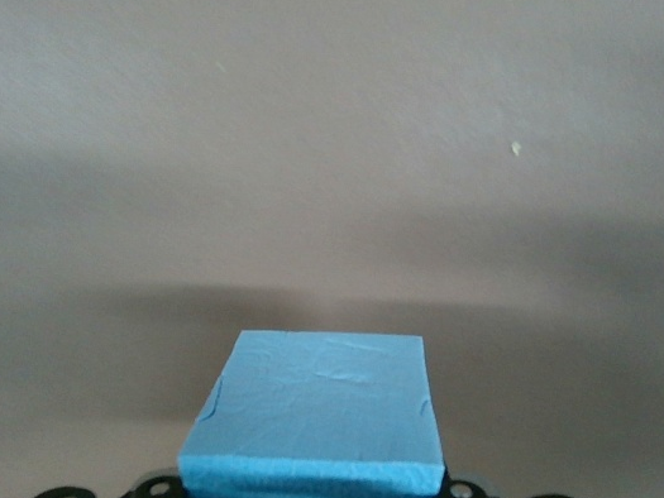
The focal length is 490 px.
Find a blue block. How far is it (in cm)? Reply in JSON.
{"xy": [310, 463], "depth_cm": 11.0}
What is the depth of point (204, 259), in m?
0.239
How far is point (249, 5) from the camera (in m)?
0.216
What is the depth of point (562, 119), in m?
0.238
